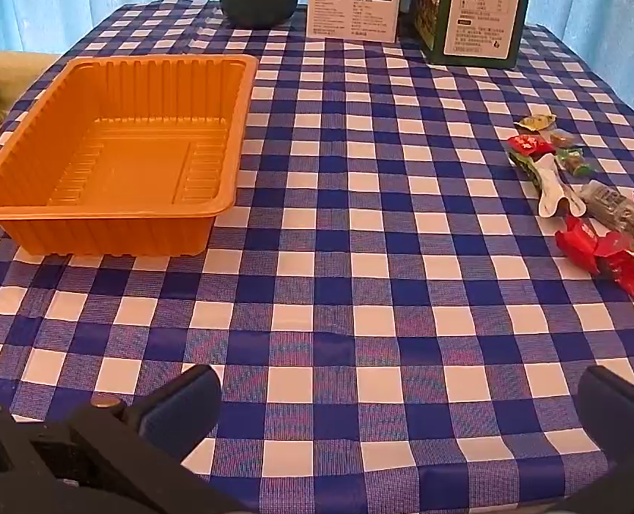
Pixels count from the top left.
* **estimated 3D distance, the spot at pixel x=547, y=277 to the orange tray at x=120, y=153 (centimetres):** 41.6
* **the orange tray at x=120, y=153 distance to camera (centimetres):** 52.1
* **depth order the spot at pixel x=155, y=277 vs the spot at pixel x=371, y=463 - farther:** spot at pixel x=155, y=277
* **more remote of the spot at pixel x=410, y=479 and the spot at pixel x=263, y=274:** spot at pixel x=263, y=274
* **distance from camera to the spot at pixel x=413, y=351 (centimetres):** 35.7
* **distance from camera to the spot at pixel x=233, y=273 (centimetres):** 40.8
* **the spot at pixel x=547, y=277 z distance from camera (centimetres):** 41.0
